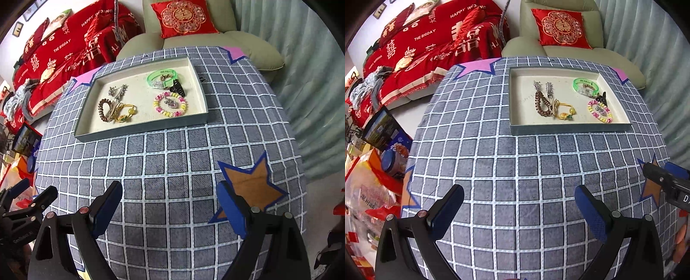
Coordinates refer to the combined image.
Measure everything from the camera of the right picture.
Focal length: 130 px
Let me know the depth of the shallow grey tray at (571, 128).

24.2 cm

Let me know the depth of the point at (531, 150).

24.5 cm

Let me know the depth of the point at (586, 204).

8.4 cm

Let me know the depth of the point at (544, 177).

22.0 cm

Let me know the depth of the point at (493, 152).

24.6 cm

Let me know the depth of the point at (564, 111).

28.0 cm

